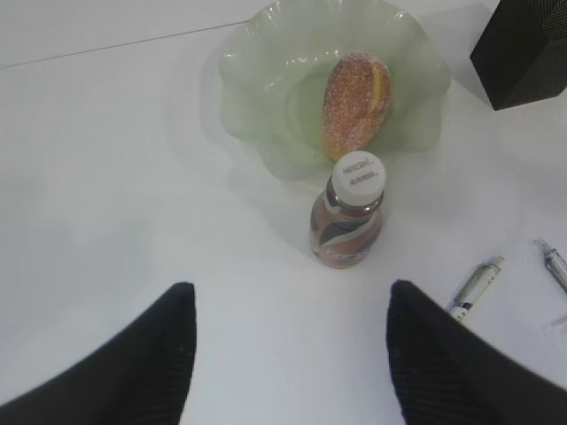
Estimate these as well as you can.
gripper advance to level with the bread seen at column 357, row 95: 30.2 centimetres
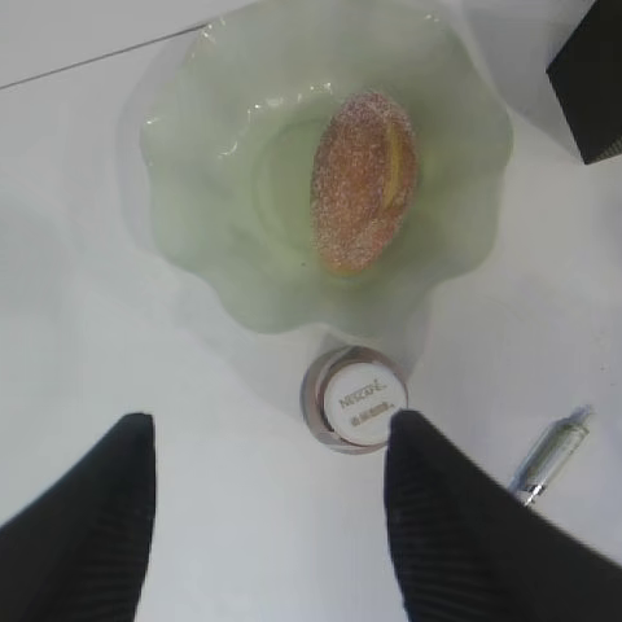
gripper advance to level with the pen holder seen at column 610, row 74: 27.9 centimetres
